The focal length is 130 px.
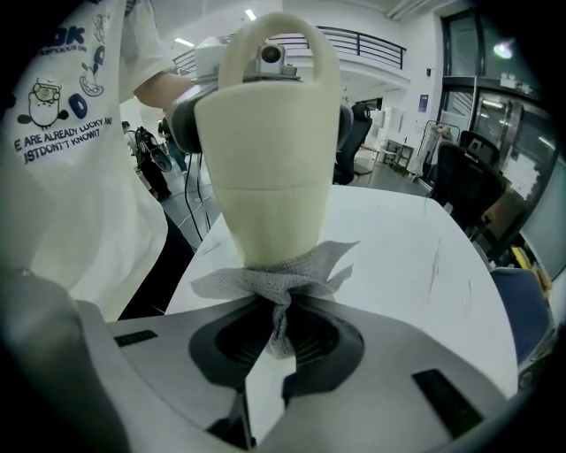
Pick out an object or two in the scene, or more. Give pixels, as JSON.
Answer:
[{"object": "grey mesh cloth", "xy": [270, 281]}]

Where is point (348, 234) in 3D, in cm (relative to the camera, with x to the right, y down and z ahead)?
(13.2, 1.1, 24.3)

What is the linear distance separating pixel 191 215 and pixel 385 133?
5.09 metres

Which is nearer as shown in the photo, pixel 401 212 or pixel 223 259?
pixel 223 259

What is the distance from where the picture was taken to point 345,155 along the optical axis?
104.0cm

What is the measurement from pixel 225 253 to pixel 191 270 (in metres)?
0.06

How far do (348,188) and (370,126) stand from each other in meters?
1.04

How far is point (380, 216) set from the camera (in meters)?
0.27

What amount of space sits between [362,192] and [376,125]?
488.7 cm

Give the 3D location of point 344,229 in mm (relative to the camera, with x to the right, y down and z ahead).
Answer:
(130, 0, 254)

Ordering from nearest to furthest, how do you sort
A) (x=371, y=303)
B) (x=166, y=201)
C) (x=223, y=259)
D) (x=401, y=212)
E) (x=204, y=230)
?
(x=371, y=303) → (x=223, y=259) → (x=401, y=212) → (x=204, y=230) → (x=166, y=201)

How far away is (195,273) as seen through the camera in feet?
0.59

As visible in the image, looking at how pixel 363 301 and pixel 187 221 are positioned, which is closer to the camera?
pixel 363 301

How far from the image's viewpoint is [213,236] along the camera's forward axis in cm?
23.6

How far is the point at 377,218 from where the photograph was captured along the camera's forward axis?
10.54 inches

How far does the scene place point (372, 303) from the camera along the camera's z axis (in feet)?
0.48

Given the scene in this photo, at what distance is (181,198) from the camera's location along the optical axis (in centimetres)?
193.6

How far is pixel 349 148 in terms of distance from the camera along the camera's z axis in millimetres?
1041
